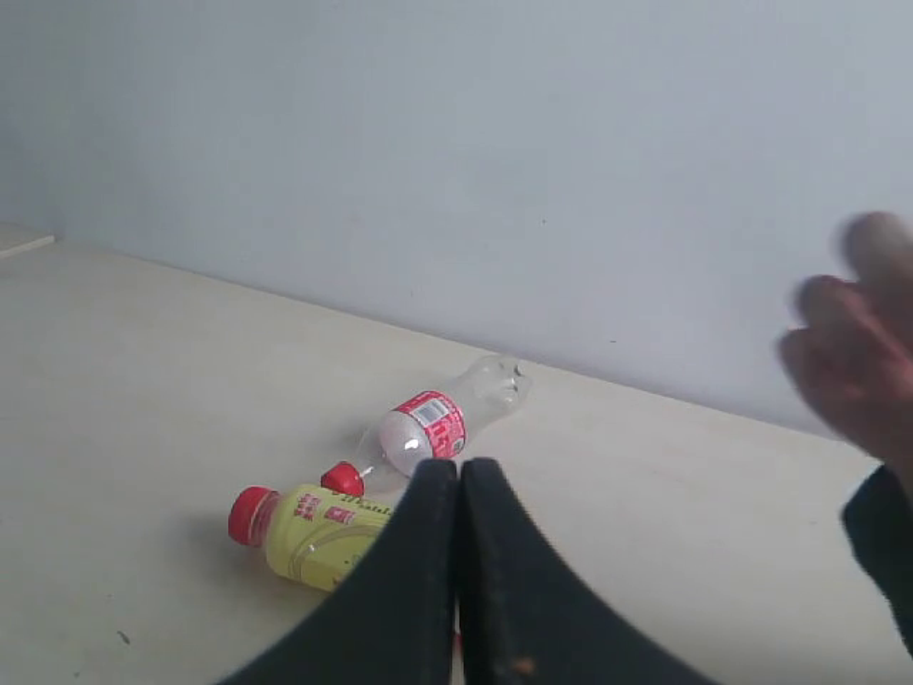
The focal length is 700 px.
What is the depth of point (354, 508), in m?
0.486
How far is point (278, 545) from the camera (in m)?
0.474
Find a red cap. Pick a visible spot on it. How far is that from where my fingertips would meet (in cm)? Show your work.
Where the fingertips would meet: at (463, 512), depth ≈ 12.0 cm
Red cap: at (344, 478), depth ≈ 54.0 cm
Forward = object depth - fingertip depth = 54.0 - 12.0 = 42.0 cm
Right of the fingertips ≈ -8.6 cm
Down from the fingertips ≈ 9.2 cm
Straight-line distance = √(forward² + right² + down²) = √(42.0² + (-8.6)² + 9.2²) = 43.8 cm
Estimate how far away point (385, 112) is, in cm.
77.3
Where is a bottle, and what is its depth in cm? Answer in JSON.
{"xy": [315, 531], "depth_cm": 47.3}
